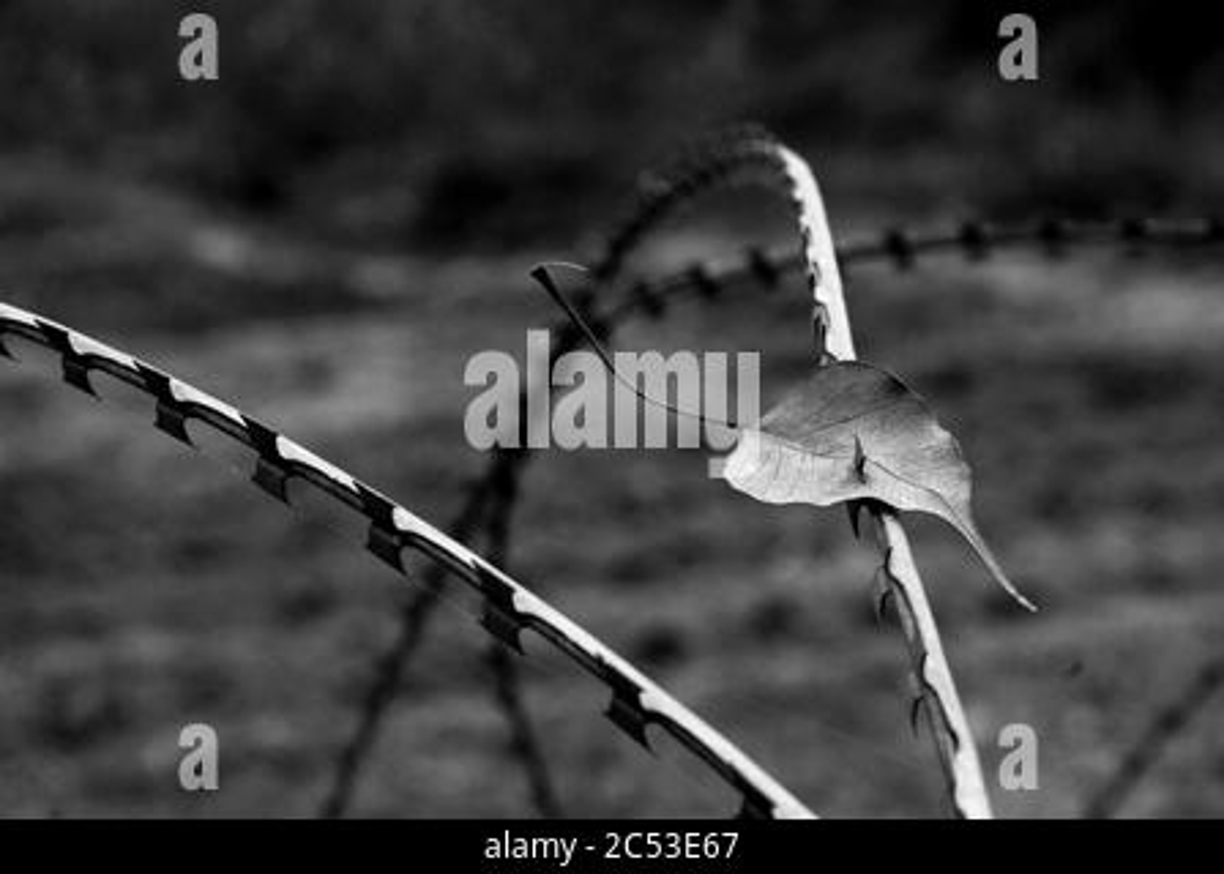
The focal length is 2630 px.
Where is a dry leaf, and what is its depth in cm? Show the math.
Pixel: (859, 452)
Endpoints: (744, 427), (1031, 604)
Size in the image = sqrt((1031 - 744)^2 + (604 - 427)^2) = 337 px
Real size: about 12.0 cm
Depth = focal length * real size / size in the image = 2630 * 12.0 / 337 = 93.6 cm
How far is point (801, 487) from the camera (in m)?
0.925
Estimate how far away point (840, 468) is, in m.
0.933
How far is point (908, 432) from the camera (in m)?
0.931
